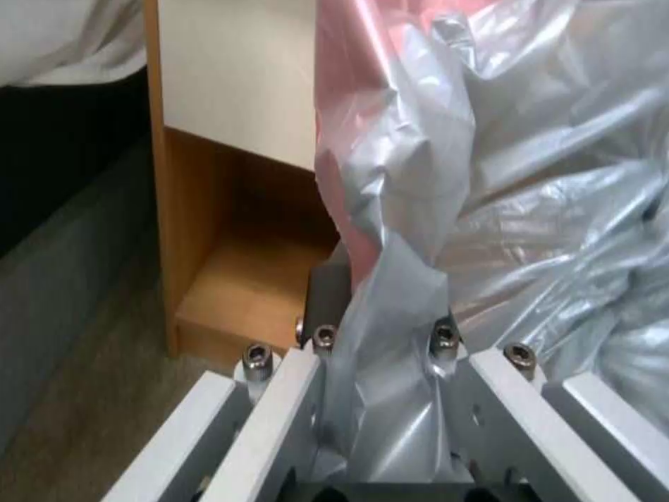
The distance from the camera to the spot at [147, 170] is 602 mm.
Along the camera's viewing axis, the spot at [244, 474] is 62 mm out.
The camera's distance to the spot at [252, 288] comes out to 522 mm.
